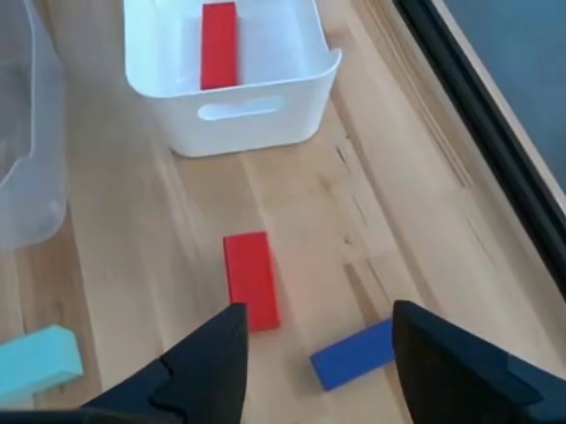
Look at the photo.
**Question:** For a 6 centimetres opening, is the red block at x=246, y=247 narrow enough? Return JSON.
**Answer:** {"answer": true}

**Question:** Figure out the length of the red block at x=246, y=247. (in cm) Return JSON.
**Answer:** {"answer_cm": 6.4}

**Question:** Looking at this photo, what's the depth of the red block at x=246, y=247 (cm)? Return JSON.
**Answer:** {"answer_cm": 28.9}

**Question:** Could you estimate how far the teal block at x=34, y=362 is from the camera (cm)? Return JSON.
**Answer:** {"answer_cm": 26.1}

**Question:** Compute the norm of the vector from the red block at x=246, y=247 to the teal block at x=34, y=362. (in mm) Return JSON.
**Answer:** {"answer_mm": 146}

